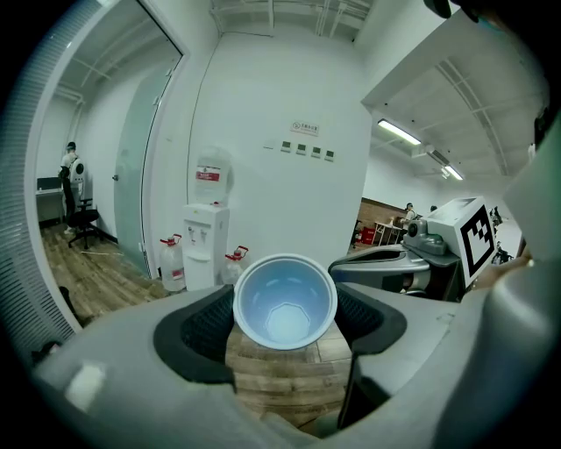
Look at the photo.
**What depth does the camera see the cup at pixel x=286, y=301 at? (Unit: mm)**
Approximately 116 mm.

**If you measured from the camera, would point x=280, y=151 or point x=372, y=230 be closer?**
Point x=280, y=151, I think.

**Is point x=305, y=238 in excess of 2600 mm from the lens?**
No

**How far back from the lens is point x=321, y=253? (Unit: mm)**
I'd say 1275 mm.

